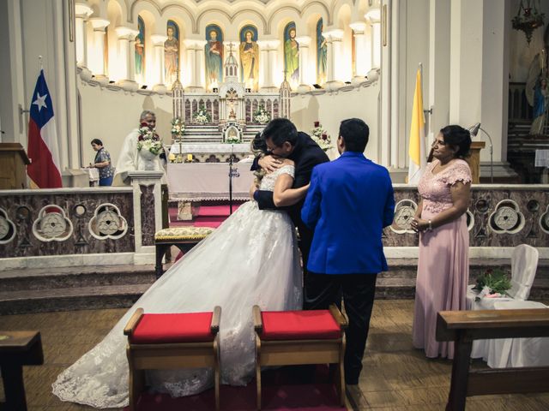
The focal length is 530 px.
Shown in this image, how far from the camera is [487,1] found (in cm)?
715

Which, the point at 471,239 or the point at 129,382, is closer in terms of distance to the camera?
the point at 129,382

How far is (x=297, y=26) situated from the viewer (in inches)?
600

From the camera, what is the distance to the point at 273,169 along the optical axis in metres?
3.09

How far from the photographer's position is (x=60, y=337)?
4055 mm

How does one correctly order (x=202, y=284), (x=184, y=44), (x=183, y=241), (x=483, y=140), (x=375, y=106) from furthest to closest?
(x=184, y=44) > (x=375, y=106) > (x=483, y=140) > (x=183, y=241) > (x=202, y=284)

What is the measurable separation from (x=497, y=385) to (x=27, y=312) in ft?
13.0

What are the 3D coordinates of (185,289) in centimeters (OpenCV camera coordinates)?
(-52, 50, 312)

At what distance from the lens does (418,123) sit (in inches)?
305

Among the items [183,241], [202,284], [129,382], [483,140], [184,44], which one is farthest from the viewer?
[184,44]

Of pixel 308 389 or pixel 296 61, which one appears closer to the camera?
pixel 308 389

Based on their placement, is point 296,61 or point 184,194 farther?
point 296,61

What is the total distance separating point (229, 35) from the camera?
1563cm

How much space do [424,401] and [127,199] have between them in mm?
3559

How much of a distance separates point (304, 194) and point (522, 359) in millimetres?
1662

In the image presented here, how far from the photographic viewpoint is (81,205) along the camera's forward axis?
5266mm

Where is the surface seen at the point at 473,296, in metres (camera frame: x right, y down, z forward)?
(1.34, 0.62, 3.56)

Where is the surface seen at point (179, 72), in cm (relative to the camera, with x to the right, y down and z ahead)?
(-271, -381, 1509)

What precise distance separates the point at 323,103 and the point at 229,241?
39.0ft

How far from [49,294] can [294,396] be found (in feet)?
9.46

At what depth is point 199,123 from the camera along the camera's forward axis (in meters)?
13.5

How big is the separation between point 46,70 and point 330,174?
7303mm

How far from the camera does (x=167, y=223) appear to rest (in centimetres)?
584
